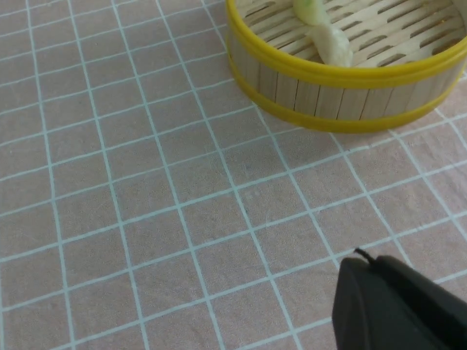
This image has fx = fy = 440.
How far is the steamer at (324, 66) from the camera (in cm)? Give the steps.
Actual span ~ 19.3 cm
Endpoints: (230, 66), (464, 66)
Span in the image = 464 - 230 = 234 px
Distance from the camera = focal length * actual span / span in the image = 440 * 19.3 / 234 = 36.3 cm
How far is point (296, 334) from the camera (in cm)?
29.4
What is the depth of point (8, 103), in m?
0.432
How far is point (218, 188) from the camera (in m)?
0.360
